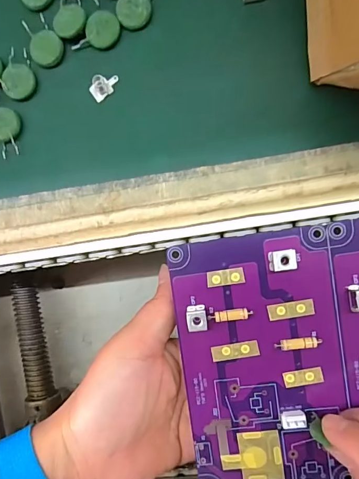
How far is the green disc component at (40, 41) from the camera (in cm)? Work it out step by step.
Endpoints: (45, 26), (45, 68)
Actual size ≈ 2.1 cm
Size in pixels = 68 − 26 = 42 px
Focal length ≈ 370 px
Depth = focal length × actual size / size in pixels = 370 × 2.1 / 42 = 18.5 cm
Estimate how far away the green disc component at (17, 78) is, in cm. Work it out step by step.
Endpoints: (13, 48), (13, 100)
Actual size ≈ 2.6 cm
Size in pixels = 100 − 48 = 52 px
Depth = focal length × actual size / size in pixels = 370 × 2.6 / 52 = 18.5 cm
